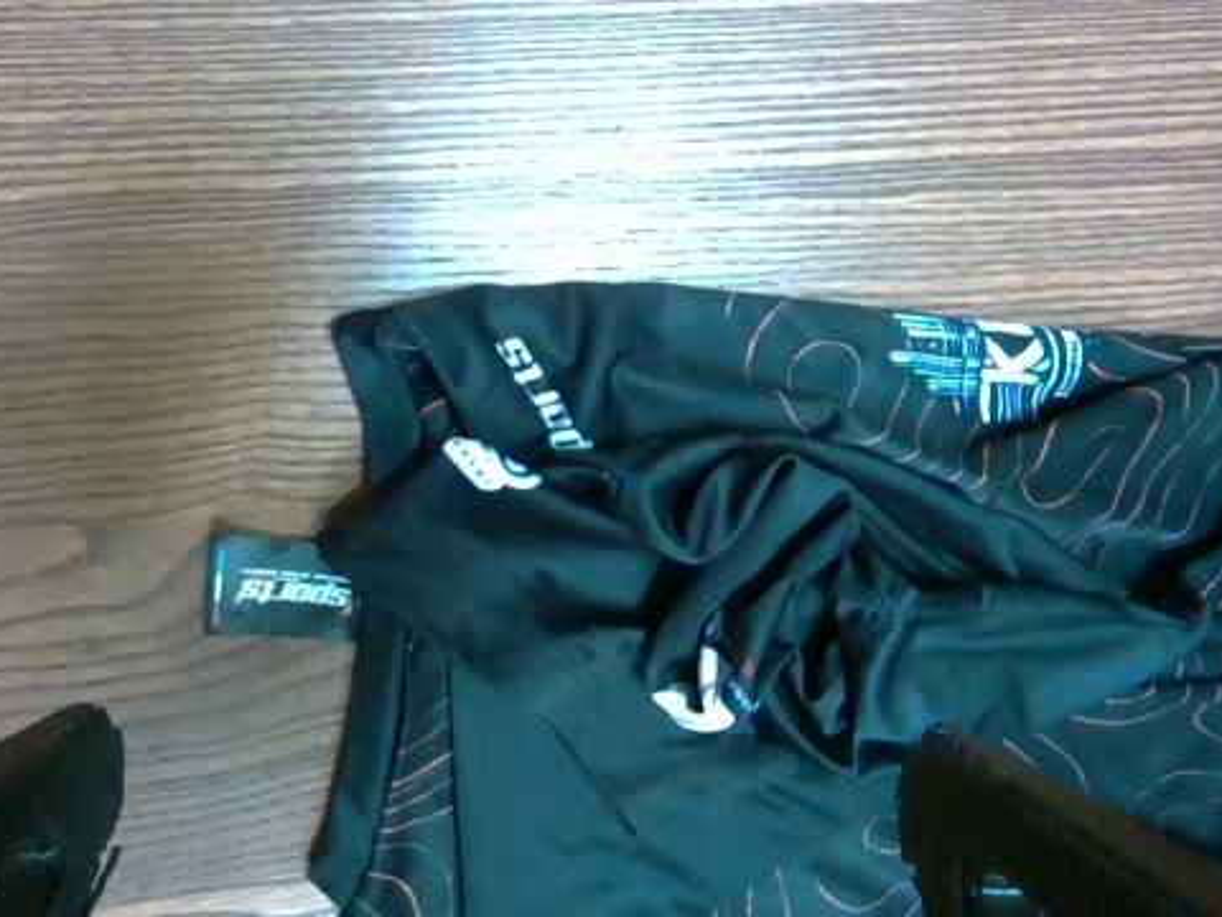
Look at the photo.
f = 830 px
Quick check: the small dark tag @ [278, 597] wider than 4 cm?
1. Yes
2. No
2
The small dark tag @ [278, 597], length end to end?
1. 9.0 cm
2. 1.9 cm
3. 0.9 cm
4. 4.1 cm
4
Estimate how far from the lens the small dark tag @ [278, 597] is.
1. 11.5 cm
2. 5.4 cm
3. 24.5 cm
3
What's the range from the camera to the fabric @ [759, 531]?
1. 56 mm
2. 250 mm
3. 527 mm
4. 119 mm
2
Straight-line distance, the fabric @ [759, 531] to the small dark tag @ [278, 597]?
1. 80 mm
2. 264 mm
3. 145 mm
3
